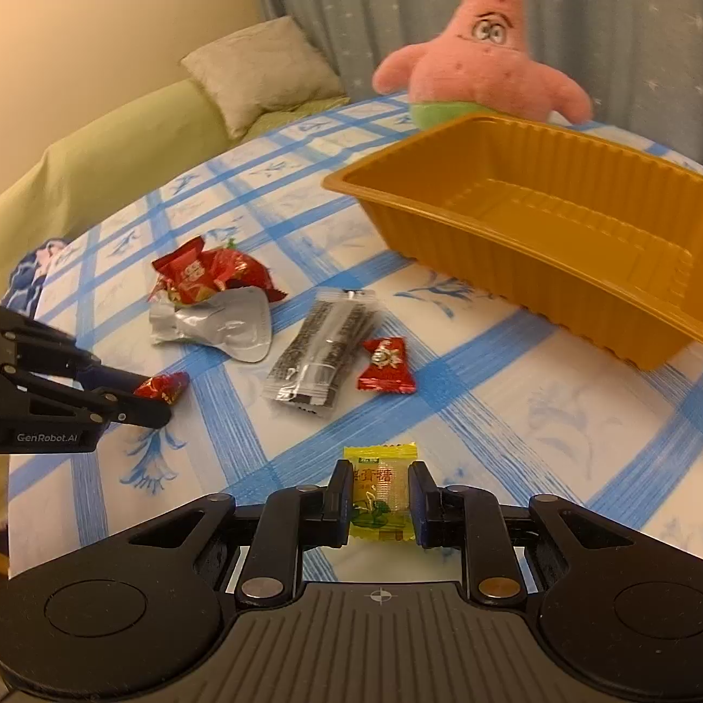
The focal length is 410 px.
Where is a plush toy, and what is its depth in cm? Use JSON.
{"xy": [478, 60], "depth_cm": 31.5}
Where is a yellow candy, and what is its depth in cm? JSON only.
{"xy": [381, 495], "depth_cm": 13.5}
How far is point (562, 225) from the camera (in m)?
0.30
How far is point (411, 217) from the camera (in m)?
0.24
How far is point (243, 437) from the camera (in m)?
0.22
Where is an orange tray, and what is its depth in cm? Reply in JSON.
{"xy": [570, 227], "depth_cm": 29.7}
